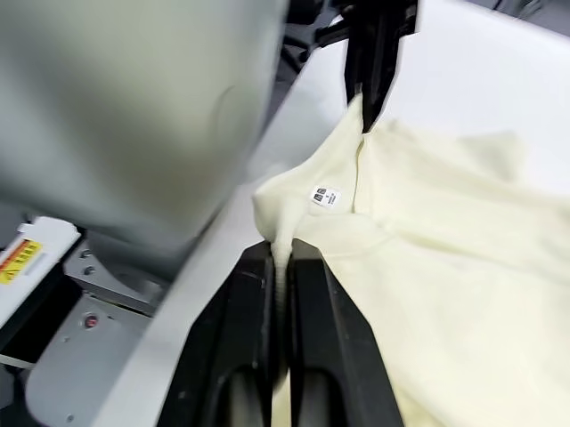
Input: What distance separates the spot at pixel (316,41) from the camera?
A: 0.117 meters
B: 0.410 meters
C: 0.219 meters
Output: C: 0.219 meters
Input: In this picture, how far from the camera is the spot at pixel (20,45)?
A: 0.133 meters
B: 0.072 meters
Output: B: 0.072 meters
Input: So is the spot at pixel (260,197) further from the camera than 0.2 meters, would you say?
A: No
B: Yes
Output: A: No
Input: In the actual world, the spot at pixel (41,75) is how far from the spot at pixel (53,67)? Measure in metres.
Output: 0.004 meters
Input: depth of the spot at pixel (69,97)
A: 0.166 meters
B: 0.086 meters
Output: B: 0.086 meters
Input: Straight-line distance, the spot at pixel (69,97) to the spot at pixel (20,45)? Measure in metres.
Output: 0.017 meters
